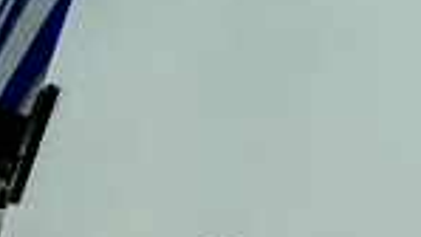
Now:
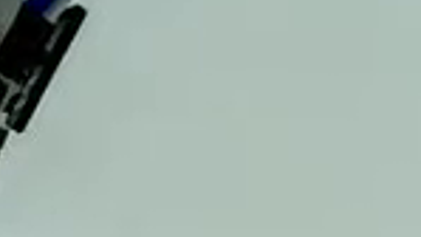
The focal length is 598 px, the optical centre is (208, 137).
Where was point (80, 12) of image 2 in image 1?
[53, 90]
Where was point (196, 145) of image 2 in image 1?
[161, 158]
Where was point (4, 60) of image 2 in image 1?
out of view
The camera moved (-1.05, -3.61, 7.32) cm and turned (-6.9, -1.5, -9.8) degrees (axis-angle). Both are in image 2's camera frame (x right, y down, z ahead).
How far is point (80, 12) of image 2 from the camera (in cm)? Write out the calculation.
Match in image 1: (53, 90)
Lens distortion: too large to triangulate
Estimated depth ~ 63.1 cm
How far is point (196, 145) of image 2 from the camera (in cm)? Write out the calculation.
Match in image 1: (161, 158)
Lens distortion: small
With the camera's turn undone = (161, 158) rotated by (6.9, 1.5, 9.8) degrees = (180, 79)
Shift in y = 79 - 145 = -66 px
Pixels from centre = 79 - 137 = -58 px
Depth = (focal length * move down - pixels from centre * move ahead) / shift = (598 * (-3.61) - (-58) * 7.32) / (-66) = (-2158.78 - (-424.56)) / (-66) = -1734.22 / (-66) = 26.3 cm
